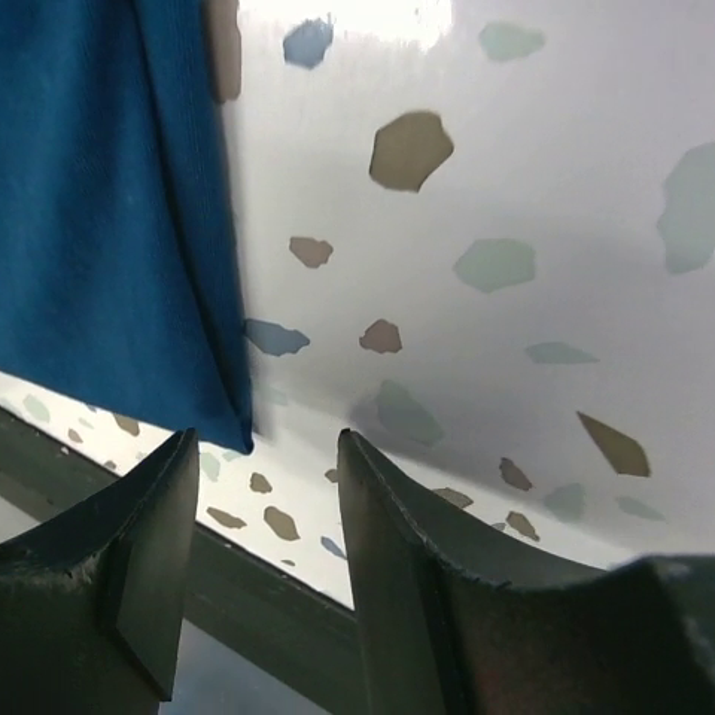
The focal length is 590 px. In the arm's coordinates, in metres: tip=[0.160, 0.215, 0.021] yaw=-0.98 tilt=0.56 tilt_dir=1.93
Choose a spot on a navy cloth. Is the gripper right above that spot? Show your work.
Navy cloth: pixel (8, 192)
Where the gripper would land: (295, 401)
Gap right in the image ≈ -0.071 m
Gap up in the image ≈ 0.050 m
Image right, in the arm's axes = (cos(yaw), sin(yaw)) = (cos(-0.98), sin(-0.98)) = (0.557, -0.830)
Image up, in the arm's axes = (-sin(yaw), cos(yaw)) = (0.830, 0.557)
Move = gap right × image right + gap up × image up = -0.071 × (0.557, -0.830) + 0.050 × (0.830, 0.557) = (0.002, 0.087) m
New position = tip + move = (0.160, 0.215) + (0.002, 0.087) = (0.162, 0.302) m
Length of the move = √(0.002² + 0.087²) = 0.087 m
Lined up (within 0.02 m)? 0.087 ≥ 0.02, so no
